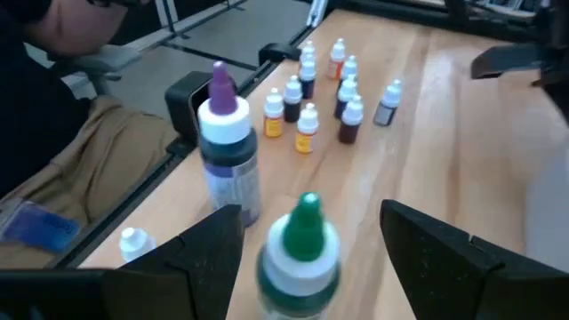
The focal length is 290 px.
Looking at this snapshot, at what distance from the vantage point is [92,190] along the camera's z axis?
503 mm

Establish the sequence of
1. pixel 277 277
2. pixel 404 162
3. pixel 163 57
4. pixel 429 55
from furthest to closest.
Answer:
1. pixel 163 57
2. pixel 429 55
3. pixel 404 162
4. pixel 277 277

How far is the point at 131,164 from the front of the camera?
530 mm

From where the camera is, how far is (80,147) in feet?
1.668

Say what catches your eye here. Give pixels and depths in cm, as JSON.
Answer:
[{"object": "purple-topped bottle", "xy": [228, 152], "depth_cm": 16.0}, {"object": "green-topped dark bottle", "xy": [300, 253], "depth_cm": 9.5}]

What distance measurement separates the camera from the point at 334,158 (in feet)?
0.881

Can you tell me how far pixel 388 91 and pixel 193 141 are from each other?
0.639 feet

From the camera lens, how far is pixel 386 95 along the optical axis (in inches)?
11.28

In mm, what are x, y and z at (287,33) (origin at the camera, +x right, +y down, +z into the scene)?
(16, -1072, 2400)

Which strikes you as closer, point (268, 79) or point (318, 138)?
point (318, 138)

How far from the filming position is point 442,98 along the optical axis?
351mm

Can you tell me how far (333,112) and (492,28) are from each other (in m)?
0.378

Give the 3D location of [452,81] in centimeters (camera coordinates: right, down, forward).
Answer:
(22.2, -10.7, 38.0)

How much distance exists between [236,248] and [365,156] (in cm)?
20.6

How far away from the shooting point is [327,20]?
509 millimetres

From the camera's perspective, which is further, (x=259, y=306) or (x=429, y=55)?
(x=429, y=55)

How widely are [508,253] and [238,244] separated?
7.4cm

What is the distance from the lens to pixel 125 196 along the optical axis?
0.229m
